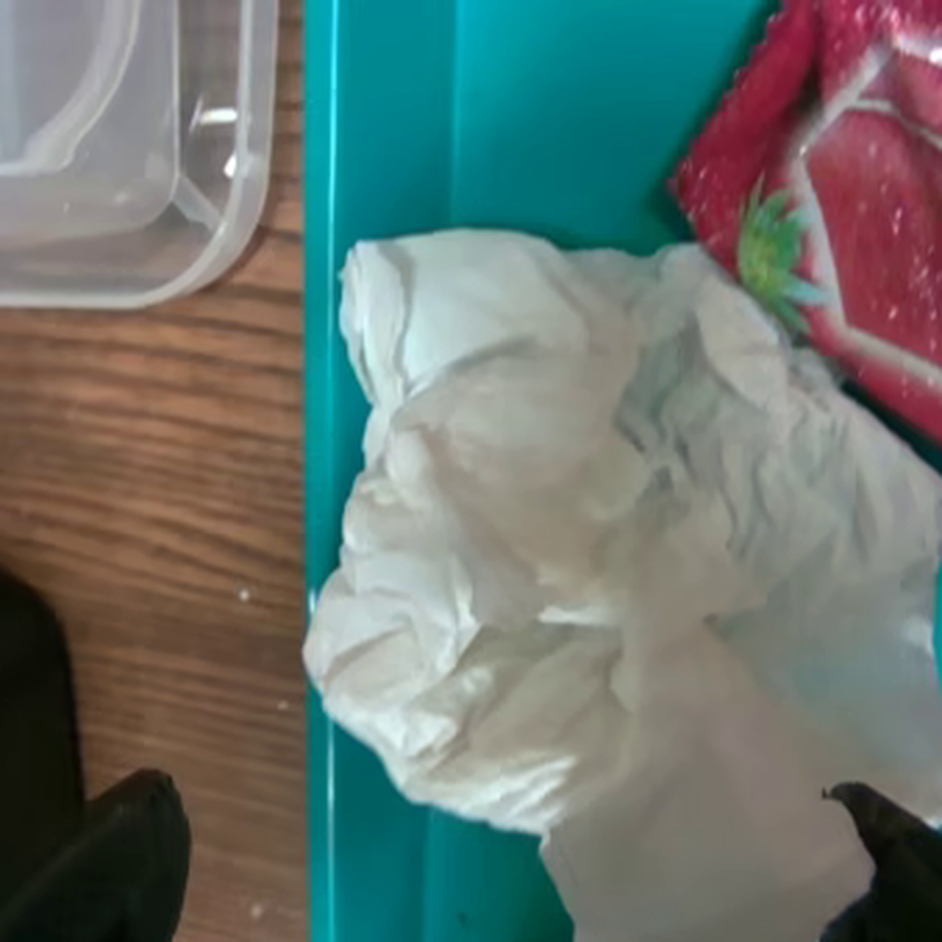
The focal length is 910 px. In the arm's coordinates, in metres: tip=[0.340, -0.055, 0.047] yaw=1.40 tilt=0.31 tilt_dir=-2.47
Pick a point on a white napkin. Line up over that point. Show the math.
White napkin: pixel (621, 648)
Spot straight below the gripper: (517, 768)
Gap right in the picture ~ 0.011 m
Gap up in the picture ~ 0.015 m
Picture right, in the arm's axes = (cos(yaw), sin(yaw)) = (cos(1.40), sin(1.40)) = (0.170, 0.985)
Picture up, in the arm's axes = (-sin(yaw), cos(yaw)) = (-0.985, 0.170)
Move = gap right * picture right + gap up * picture up = 0.011 * (0.170, 0.985) + 0.015 * (-0.985, 0.170) = (-0.013, 0.013) m
Goal = tip + move = (0.340, -0.055) + (-0.013, 0.013) = (0.327, -0.042) m
Length of the move = sqrt((-0.013)**2 + 0.013**2) = 0.018 m
Lined up before the move (within 0.02 m)? 0.018 < 0.02, so yes
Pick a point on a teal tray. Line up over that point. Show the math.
Teal tray: pixel (504, 115)
Spot straight below the gripper: (517, 768)
Gap right in the picture ~ -0.011 m
Gap up in the picture ~ 0.078 m
Picture right, in the arm's axes = (cos(yaw), sin(yaw)) = (cos(1.40), sin(1.40)) = (0.170, 0.985)
Picture up, in the arm's axes = (-sin(yaw), cos(yaw)) = (-0.985, 0.170)
Move = gap right * picture right + gap up * picture up = -0.011 * (0.170, 0.985) + 0.078 * (-0.985, 0.170) = (-0.079, 0.002) m
Goal = tip + move = (0.340, -0.055) + (-0.079, 0.002) = (0.261, -0.053) m
Length of the move = sqrt((-0.079)**2 + 0.002**2) = 0.079 m
Lined up before the move (within 0.02 m)? 0.079 >= 0.02, so no
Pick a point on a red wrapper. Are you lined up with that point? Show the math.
Red wrapper: pixel (940, 182)
Spot straight below the gripper: (517, 768)
Gap right in the picture ~ 0.041 m
Gap up in the picture ~ 0.066 m
Picture right, in the arm's axes = (cos(yaw), sin(yaw)) = (cos(1.40), sin(1.40)) = (0.170, 0.985)
Picture up, in the arm's axes = (-sin(yaw), cos(yaw)) = (-0.985, 0.170)
Move = gap right * picture right + gap up * picture up = 0.041 * (0.170, 0.985) + 0.066 * (-0.985, 0.170) = (-0.058, 0.052) m
Goal = tip + move = (0.340, -0.055) + (-0.058, 0.052) = (0.282, -0.003) m
Length of the move = sqrt((-0.058)**2 + 0.052**2) = 0.078 m
Lined up (within 0.02 m)? 0.078 >= 0.02, so no
